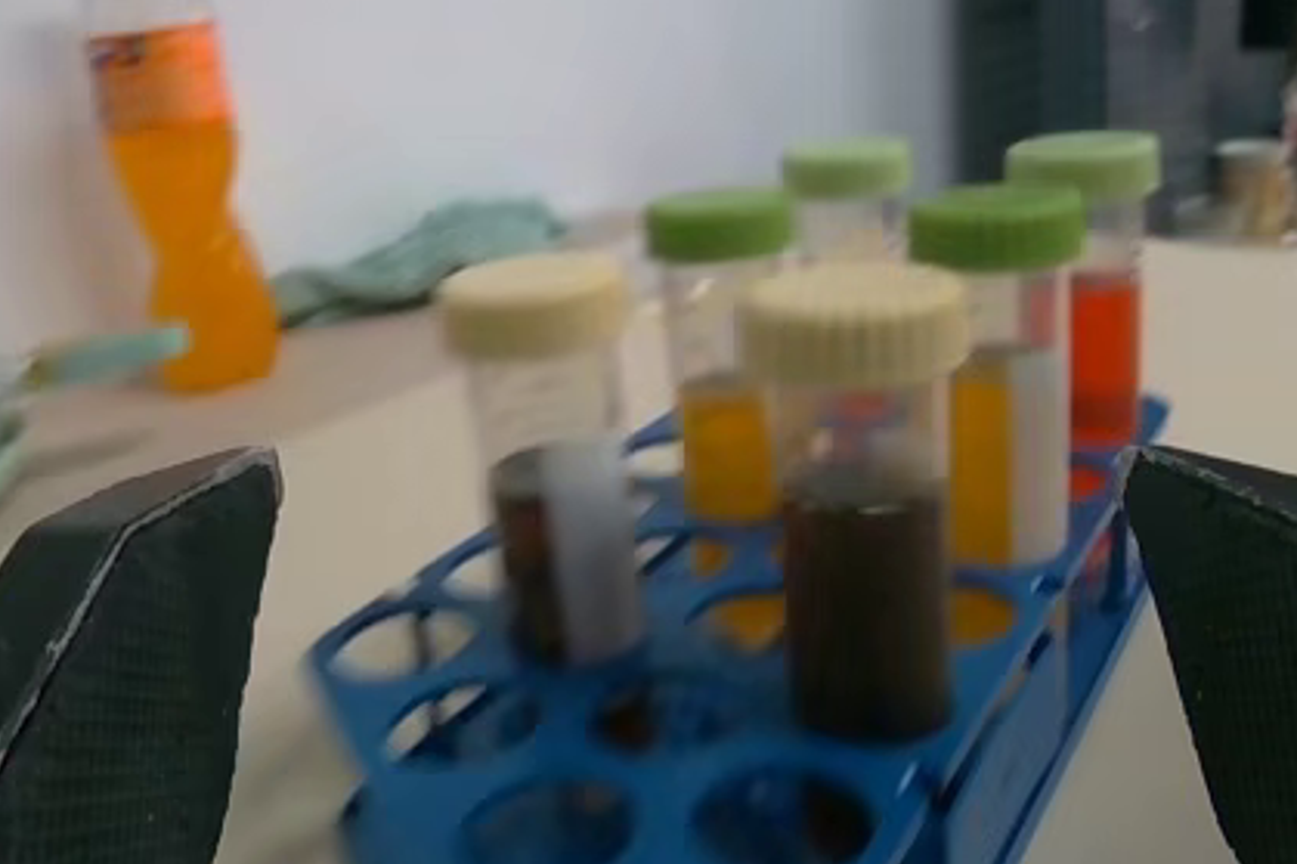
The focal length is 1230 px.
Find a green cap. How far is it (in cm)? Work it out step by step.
Location: (1001, 224)
Edge pixels: (911, 227), (1084, 227)
Size in pixels = 1084 − 911 = 173 px
Real size ≈ 3.2 cm
Distance from the camera = focal length × real size / size in pixels = 1230 × 3.2 / 173 = 22.8 cm
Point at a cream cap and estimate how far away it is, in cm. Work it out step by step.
Location: (828, 323)
Edge pixels: (738, 325), (967, 325)
Size in pixels = 967 − 738 = 229 px
Real size ≈ 3.4 cm
Distance from the camera = focal length × real size / size in pixels = 1230 × 3.4 / 229 = 18.3 cm
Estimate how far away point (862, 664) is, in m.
0.195
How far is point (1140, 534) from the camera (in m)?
0.097
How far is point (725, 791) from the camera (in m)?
0.193
